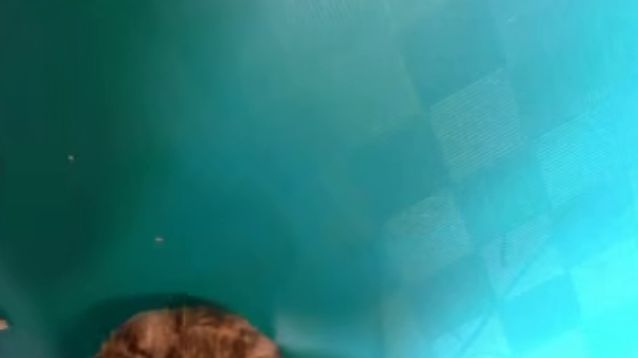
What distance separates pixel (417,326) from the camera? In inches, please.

Around 4 inches.

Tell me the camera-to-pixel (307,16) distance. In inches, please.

3 inches or so.

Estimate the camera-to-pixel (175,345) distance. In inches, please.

Its depth is about 3 inches.

